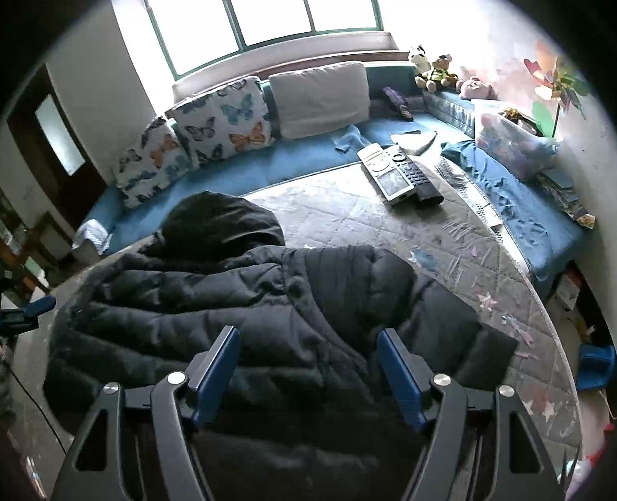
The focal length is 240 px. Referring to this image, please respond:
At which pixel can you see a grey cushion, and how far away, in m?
(323, 98), 1.117 m

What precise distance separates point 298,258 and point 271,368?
0.265ft

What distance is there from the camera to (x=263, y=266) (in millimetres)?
174

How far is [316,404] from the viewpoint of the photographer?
0.341 ft

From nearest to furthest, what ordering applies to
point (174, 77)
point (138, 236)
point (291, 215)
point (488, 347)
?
point (488, 347) → point (291, 215) → point (138, 236) → point (174, 77)

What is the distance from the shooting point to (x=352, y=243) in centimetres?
24.2

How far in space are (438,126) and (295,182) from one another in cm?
112.8

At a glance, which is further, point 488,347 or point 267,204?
point 267,204

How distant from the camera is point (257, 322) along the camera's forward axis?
141 mm

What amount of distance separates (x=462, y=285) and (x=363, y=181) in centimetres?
19.1

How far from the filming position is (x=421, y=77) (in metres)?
1.069

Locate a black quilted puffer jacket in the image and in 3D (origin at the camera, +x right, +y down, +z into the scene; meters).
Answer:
(235,292), at (-0.051, 0.029, 0.162)

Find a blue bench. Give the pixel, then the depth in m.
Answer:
(267, 162), 1.041 m

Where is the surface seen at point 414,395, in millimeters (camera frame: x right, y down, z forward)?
(35, 47, 63)

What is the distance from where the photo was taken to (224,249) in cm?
19.7

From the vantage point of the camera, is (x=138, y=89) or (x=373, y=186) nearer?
(x=373, y=186)

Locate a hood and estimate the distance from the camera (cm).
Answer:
(220, 221), 20.9 cm

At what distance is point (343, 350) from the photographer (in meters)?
0.120

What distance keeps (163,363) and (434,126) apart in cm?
138.3

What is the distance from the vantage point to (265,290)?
160 millimetres

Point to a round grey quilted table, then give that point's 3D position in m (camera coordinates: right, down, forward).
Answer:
[386,228], at (0.086, -0.024, 0.256)

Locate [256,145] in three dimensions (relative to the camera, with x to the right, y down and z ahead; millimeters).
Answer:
(-282, -580, 1211)
